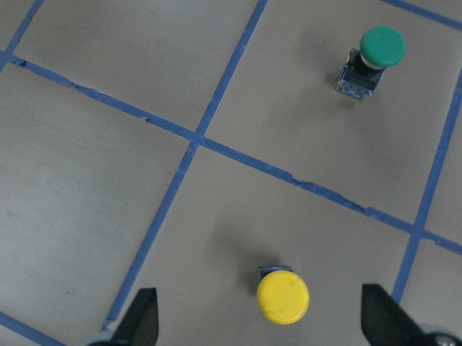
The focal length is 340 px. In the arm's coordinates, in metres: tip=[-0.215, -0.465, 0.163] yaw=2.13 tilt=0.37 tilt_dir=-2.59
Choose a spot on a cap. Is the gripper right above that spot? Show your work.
Cap: pixel (283, 295)
Going straight down, the gripper lands at: (245, 277)
Gap right in the image ≈ 0.026 m
Gap up in the image ≈ -0.010 m
Image right, in the arm's axes = (cos(yaw), sin(yaw)) = (cos(2.13), sin(2.13)) = (-0.531, 0.848)
Image up, in the arm's axes = (-sin(yaw), cos(yaw)) = (-0.848, -0.531)
Move = gap right × image right + gap up × image up = 0.026 × (-0.531, 0.848) + (-0.010) × (-0.848, -0.531) = (-0.005, 0.027) m
Target = tip + move = (-0.215, -0.465) + (-0.005, 0.027) = (-0.220, -0.438) m
Distance to move = √((-0.005)² + 0.027²) = 0.027 m
Lined up (within 0.02 m)? 0.027 ≥ 0.02, so no
